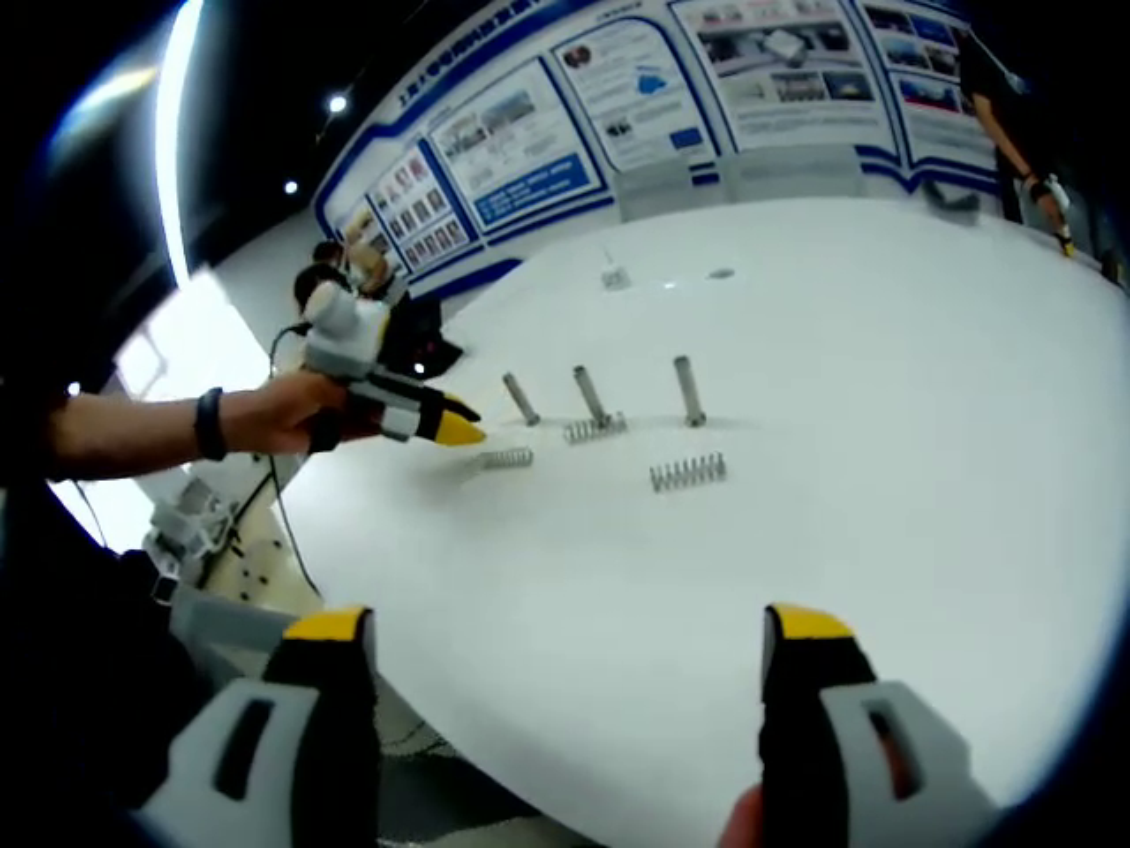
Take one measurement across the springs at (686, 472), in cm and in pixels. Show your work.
Actual size ≈ 5.2 cm
Endpoints: (650, 481), (726, 464)
Size in pixels = √((726 − 650)² + (481 − 464)²) = 78 px
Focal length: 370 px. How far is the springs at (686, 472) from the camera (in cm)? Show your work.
Distance = focal length × actual size / size in pixels = 370 × 5.2 / 78 = 24.7 cm
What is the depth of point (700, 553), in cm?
19.8
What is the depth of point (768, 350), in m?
0.304
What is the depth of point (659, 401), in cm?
31.5
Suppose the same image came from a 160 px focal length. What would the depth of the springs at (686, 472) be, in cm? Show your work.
Distance = focal length × actual size / size in pixels = 160 × 5.2 / 78 = 10.7 cm
